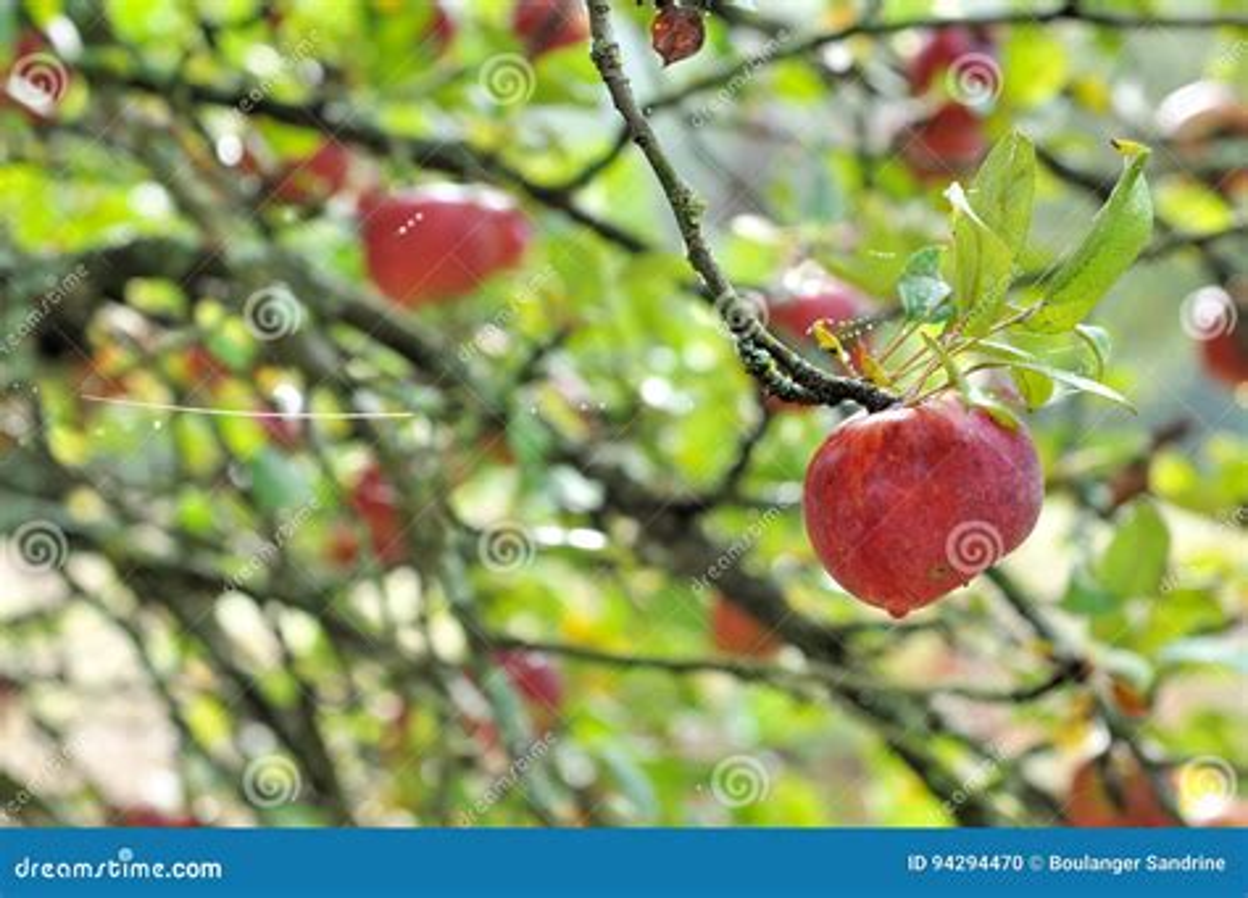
Query: Depth of the green leaf near <1101, 251> from the viewer? No need to be exact.
Result: ~82 centimetres.
Query: Between the green leaf near <1101, 251> and the red apple near <920, 501>, how far is it? No need to be exact.
Result: ~9 centimetres.
Query: Which is the closer of the two, point <1149, 559> or the red apple near <920, 501>?
Result: The red apple near <920, 501>.
Query: quick check: point <248, 248> or point <891, 556> closer to cam?
Result: Point <891, 556>.
Query: If I drew a straight line from point <1120, 238> to point <891, 556>, how long would it be? No need to be exact.
Result: ~12 centimetres.
Query: Find the depth of point <1120, 238>. No need to be exact.
Result: ~82 centimetres.
Query: If I drew a straight line from point <248, 248> to point <1149, 559>, how long would it be? No need to be exact.
Result: ~41 centimetres.
